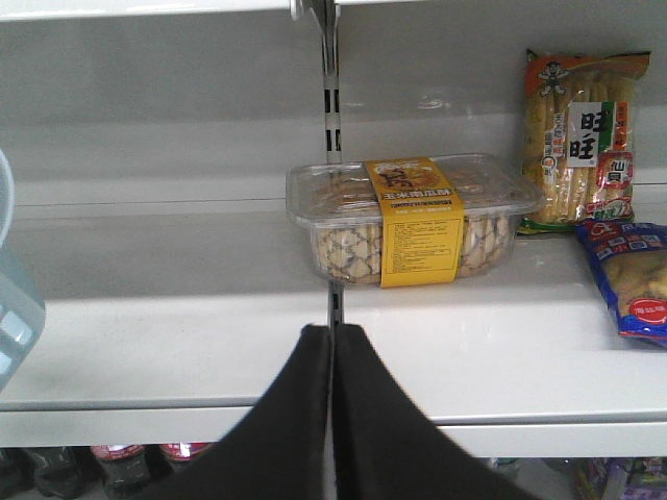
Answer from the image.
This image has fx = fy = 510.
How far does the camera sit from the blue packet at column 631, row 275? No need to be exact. Roughly 46 cm from the viewpoint.
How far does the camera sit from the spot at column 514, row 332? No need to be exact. Roughly 44 cm from the viewpoint.
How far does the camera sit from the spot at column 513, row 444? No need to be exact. Roughly 36 cm from the viewpoint.
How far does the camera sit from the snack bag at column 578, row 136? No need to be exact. Roughly 57 cm from the viewpoint.
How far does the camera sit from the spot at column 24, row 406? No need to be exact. Roughly 40 cm from the viewpoint.
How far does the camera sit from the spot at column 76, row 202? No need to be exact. Roughly 70 cm from the viewpoint.
